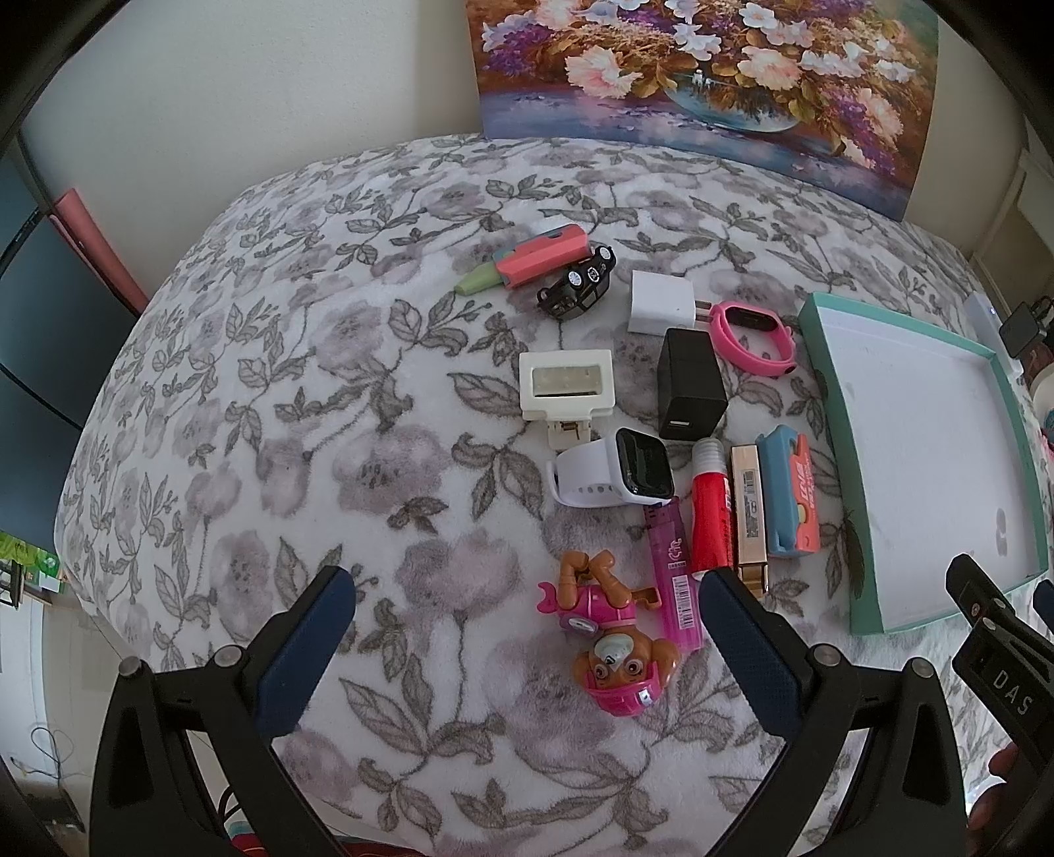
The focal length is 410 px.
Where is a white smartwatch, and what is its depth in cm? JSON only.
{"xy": [624, 468], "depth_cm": 16.3}
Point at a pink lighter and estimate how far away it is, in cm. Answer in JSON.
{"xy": [682, 626], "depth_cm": 16.8}
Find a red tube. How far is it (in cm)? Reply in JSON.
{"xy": [711, 492], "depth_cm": 18.3}
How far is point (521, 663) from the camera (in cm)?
17.8
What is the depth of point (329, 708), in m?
0.17
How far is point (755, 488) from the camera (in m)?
0.18
